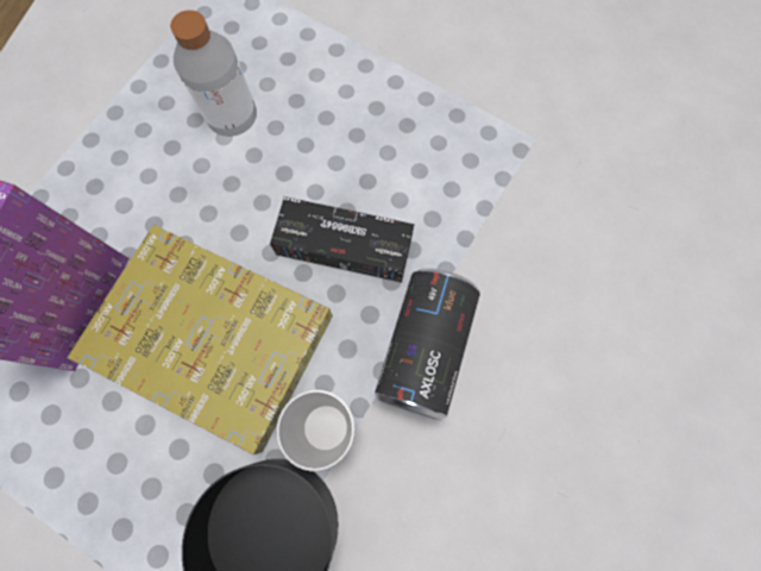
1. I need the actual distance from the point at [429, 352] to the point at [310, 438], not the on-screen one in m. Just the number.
0.141
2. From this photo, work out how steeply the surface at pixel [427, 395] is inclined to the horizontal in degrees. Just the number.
17
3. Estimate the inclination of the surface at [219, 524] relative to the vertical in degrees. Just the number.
90
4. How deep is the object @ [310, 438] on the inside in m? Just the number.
0.076
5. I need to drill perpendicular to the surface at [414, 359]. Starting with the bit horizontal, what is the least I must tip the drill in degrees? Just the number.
74
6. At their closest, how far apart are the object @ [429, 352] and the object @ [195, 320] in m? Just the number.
0.061
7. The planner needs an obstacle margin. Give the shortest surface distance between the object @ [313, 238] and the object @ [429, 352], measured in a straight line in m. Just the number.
0.007
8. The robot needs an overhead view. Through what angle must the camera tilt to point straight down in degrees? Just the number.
15
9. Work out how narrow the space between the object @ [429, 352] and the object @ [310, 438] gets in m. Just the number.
0.027
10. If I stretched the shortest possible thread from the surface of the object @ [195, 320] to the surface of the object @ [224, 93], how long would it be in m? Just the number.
0.125
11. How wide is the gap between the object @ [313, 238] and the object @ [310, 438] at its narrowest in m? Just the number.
0.124
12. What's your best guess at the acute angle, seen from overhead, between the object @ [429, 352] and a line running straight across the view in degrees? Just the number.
72
